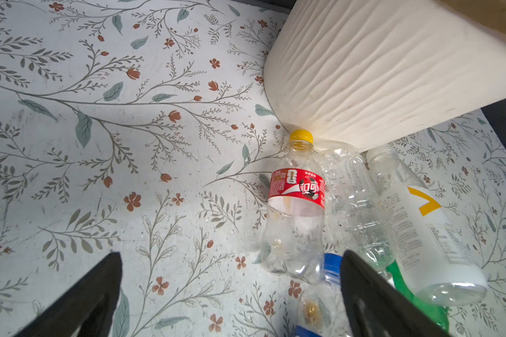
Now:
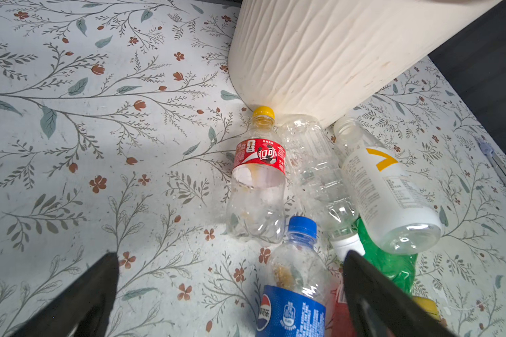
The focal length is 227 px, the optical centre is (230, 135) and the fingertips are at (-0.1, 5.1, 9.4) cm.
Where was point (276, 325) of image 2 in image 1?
out of view
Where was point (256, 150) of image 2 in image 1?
[298, 182]
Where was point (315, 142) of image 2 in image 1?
[356, 176]
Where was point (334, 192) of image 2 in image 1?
[373, 232]
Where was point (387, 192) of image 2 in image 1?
[431, 241]
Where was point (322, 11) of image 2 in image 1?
[395, 50]
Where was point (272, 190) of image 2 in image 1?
[305, 219]
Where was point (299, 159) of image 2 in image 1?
[337, 191]
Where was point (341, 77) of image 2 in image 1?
[397, 115]
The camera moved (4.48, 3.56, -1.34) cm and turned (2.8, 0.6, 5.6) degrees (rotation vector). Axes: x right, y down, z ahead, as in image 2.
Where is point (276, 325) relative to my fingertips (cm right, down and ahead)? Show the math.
In image 1: out of view, so can't triangulate
Estimated depth ≈ 18.7 cm
Right of the camera ≈ 3.8 cm
Down from the camera ≈ 14.7 cm
Offset = (right, down, depth) - fingertips = (3.8, 14.7, 18.7) - (-0.1, 5.1, 9.4) = (3.9, 9.6, 9.3) cm
Would the fingertips close on that exact spot? no
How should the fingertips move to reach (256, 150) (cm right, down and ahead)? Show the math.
In image 1: (298, 182)
Lens distortion: small
Without the rotation = (298, 182) rotated by (-2.8, -0.6, -5.6) degrees = (301, 187)
Shift in x = 301 - 256 = 45 px
Pixels from centre = 301 - 230 = 71 px
Depth = (focal length * move right - pixels from centre * move ahead) / shift = (227 * 4.48 - 71 * (-1.34)) / 45 = (1016.96 - (-95.14)) / 45 = 1112.1 / 45 = 24.7 cm
Right of the camera = (x - centre x) * depth / focal length = (256 - 230) * 24.7 / 227 = 2.8 cm
Down from the camera = (y - centre y) * depth / focal length = (150 - 135) * 24.7 / 227 = 1.6 cm
Offset = (right, down, depth) - fingertips = (2.8, 1.6, 24.7) - (-0.1, 5.1, 9.4) = (2.9, -3.5, 15.3) cm
Would the fingertips close on that exact spot? no
